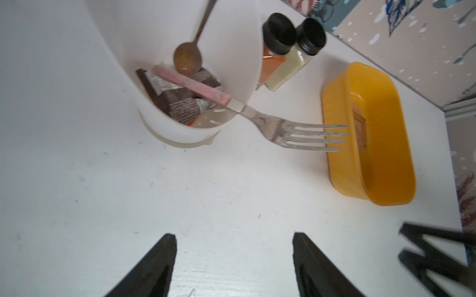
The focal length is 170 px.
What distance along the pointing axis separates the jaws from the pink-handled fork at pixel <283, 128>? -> About 7.0 cm
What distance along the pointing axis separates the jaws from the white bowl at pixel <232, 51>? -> About 14.0 cm
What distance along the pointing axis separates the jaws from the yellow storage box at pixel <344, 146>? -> About 19.3 cm
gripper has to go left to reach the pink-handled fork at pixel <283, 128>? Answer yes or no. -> No
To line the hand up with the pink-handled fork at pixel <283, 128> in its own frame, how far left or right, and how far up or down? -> Right 4.1 cm, up 3.6 cm
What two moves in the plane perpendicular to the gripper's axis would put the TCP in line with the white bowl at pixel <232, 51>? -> Left 0.3 cm, up 9.1 cm
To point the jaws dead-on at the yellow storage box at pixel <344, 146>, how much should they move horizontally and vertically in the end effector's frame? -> Right 18.8 cm, down 4.3 cm
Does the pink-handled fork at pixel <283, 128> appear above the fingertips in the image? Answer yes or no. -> Yes
